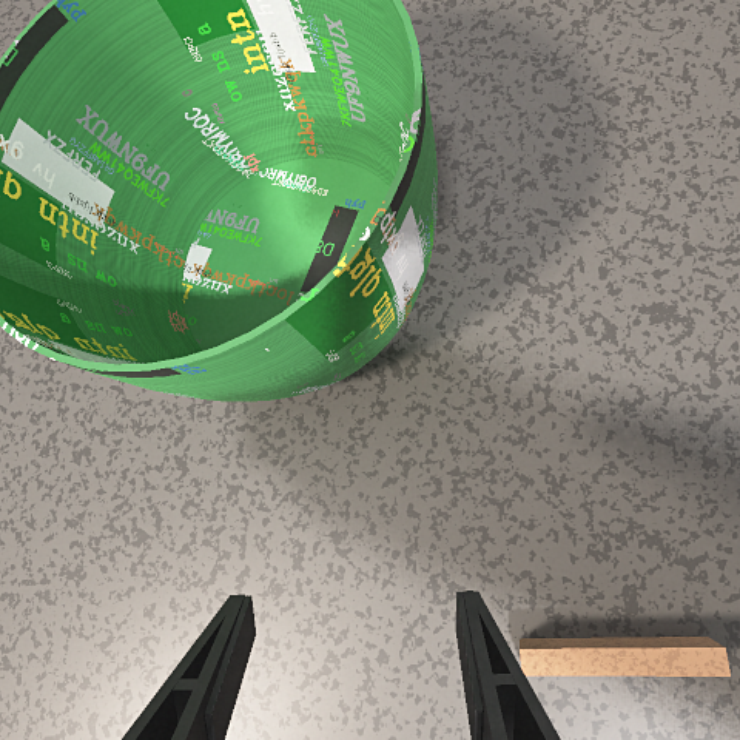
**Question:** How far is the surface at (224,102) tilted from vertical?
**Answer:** 12 deg

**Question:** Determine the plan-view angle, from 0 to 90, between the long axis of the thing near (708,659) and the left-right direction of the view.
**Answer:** 2 deg

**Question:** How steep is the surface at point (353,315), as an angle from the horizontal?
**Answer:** 88 deg

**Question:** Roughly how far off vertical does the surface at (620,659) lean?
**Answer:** 90 deg

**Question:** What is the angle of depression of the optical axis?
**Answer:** 69 deg

